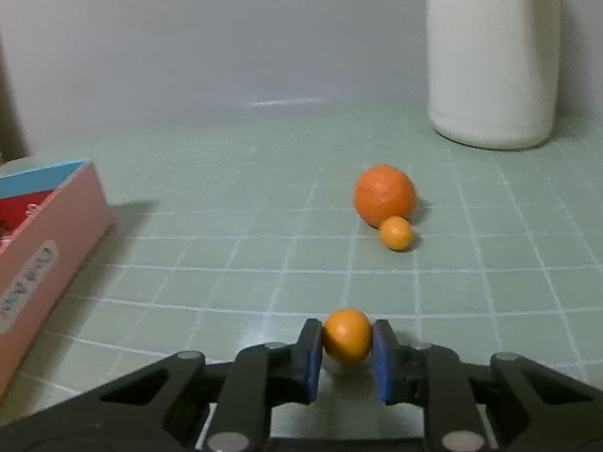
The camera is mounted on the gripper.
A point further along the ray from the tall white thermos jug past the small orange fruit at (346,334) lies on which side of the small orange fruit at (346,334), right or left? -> left
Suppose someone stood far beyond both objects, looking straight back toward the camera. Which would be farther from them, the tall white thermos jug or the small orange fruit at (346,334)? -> the small orange fruit
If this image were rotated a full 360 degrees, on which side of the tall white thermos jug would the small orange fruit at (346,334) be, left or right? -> left
